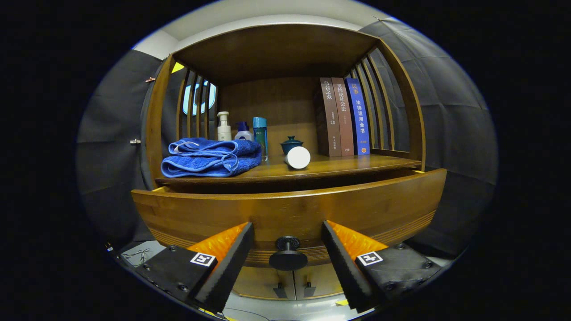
How far away does the white cylinder seen at (x=297, y=158) sit from the point where this was shot? Report lengths in centimeters.
22.9

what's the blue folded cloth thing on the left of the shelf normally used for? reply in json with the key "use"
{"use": "drying or wiping things"}

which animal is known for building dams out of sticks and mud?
the beaver

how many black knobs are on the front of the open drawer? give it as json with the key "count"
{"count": 1}

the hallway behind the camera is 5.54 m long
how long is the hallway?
5.54 m

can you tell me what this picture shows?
a fisheye view of a gripper in front of a wooden cabinet with an open drawer, with books, bottles and a blue towel on the shelf above it.

Which of these is closer to the viewer: the spot at pixel (x=249, y=196) or the spot at pixel (x=206, y=187)?
spot at pixel (x=249, y=196)

How far does the blue towel seen at (x=212, y=156) lie from the point of view of this shot? Report lengths in centimeters.
21.6

